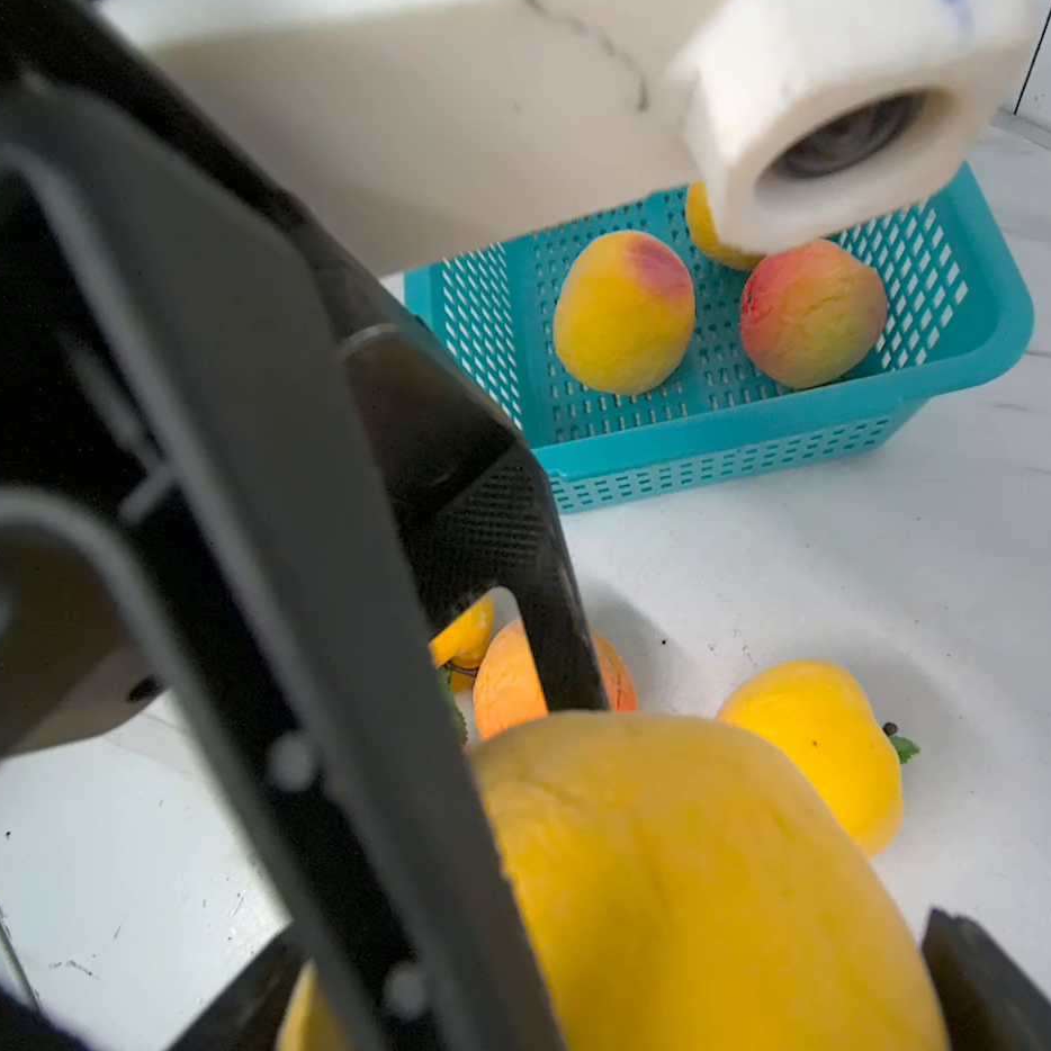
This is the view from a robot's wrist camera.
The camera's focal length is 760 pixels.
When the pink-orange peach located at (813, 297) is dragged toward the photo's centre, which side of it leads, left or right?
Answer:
Left
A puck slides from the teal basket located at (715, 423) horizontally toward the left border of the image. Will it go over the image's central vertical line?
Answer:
Yes
